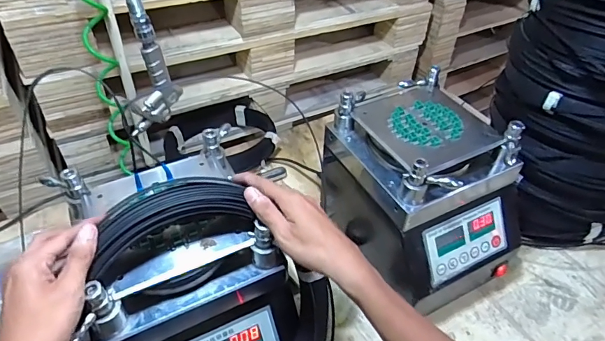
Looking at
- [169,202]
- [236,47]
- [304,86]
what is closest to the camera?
[169,202]

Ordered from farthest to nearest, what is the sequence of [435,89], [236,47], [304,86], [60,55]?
[304,86], [236,47], [60,55], [435,89]

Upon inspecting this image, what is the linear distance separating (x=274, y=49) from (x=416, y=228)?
0.630 meters

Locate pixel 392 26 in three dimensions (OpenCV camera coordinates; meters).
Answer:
(0.257, -0.411, 1.182)

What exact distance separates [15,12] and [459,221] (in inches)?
32.50

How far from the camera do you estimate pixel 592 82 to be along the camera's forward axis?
58.5cm

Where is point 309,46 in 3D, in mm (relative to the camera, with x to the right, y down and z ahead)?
(22, -376, 1251)

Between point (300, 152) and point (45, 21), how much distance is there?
57.4 centimetres

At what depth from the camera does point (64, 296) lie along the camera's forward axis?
0.357 meters

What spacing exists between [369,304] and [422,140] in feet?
0.928

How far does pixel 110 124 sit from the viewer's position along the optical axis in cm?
85.0

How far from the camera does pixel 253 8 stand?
921 mm

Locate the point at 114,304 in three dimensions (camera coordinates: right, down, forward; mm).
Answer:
(-187, 133, 409)

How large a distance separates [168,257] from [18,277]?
0.450 ft

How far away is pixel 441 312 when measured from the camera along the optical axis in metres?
0.691

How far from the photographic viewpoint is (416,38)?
124.5 centimetres

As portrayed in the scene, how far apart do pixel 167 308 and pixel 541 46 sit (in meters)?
0.656

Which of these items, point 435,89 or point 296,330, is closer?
point 296,330

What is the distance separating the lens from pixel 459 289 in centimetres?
71.7

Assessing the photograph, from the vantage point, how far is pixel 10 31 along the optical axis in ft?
2.418

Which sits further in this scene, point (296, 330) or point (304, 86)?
point (304, 86)

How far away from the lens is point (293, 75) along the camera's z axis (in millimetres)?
1095

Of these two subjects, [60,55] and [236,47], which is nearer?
[60,55]
